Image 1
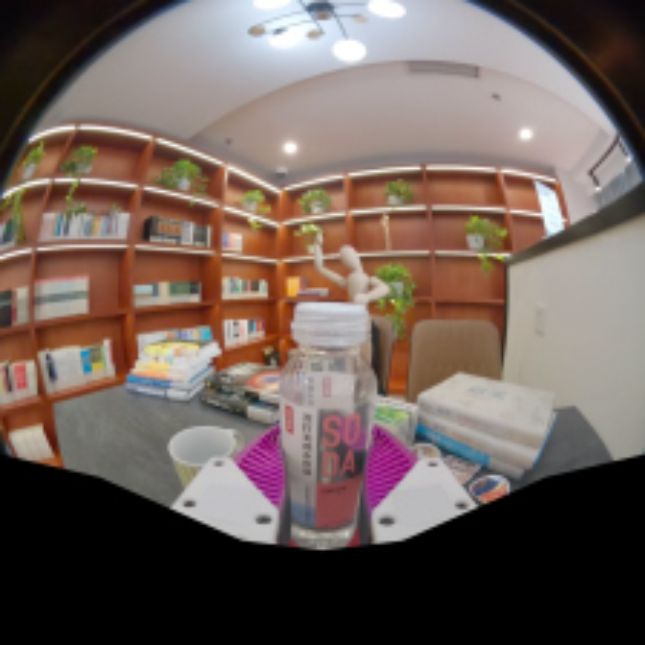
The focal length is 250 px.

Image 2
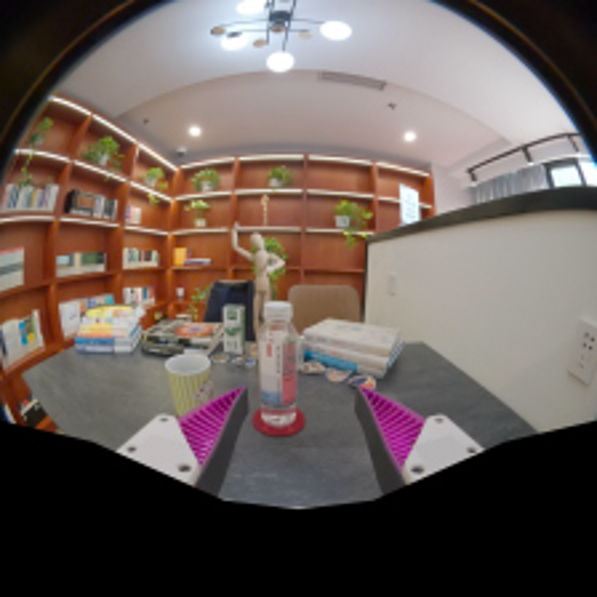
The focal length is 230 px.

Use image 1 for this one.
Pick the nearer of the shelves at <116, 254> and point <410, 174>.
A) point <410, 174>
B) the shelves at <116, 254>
B)

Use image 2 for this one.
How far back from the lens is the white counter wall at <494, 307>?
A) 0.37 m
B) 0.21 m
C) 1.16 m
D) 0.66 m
A)

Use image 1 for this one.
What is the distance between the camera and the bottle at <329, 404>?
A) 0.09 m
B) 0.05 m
A)

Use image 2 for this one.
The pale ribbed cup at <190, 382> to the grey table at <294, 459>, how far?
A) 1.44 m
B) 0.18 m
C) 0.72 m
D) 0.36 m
B)

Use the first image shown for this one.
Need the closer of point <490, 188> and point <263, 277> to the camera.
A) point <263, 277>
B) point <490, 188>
B)

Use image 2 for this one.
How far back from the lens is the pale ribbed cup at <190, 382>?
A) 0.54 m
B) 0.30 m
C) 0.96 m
B)

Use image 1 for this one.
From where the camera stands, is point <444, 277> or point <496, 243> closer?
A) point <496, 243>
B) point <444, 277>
A)

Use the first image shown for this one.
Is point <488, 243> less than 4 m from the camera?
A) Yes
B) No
A)

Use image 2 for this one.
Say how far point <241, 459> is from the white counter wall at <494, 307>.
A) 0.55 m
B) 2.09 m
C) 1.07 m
A)

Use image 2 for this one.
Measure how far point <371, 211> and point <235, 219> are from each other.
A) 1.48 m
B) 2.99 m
A)

